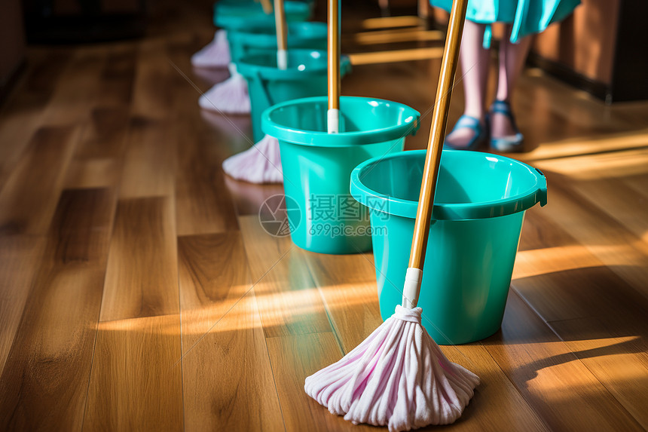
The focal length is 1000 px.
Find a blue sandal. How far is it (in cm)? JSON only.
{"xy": [506, 140], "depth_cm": 257.8}
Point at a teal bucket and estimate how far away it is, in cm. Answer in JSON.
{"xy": [452, 237], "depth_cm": 155.0}
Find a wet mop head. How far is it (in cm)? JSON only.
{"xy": [395, 379], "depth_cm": 145.0}
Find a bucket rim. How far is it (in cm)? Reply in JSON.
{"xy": [451, 207], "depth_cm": 151.4}
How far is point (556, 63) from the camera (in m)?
3.424
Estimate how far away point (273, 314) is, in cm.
176.5
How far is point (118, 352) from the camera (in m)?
1.656
